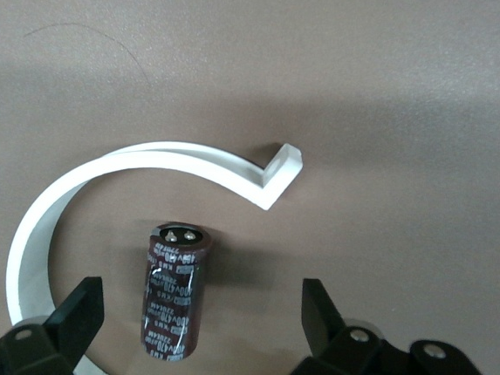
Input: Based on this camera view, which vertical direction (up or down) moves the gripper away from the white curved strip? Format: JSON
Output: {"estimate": "down"}
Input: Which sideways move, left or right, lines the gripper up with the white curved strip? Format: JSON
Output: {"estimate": "right"}
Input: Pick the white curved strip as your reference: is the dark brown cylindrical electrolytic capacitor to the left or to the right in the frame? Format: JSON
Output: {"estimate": "left"}
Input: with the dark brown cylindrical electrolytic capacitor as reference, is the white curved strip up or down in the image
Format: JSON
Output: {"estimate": "up"}
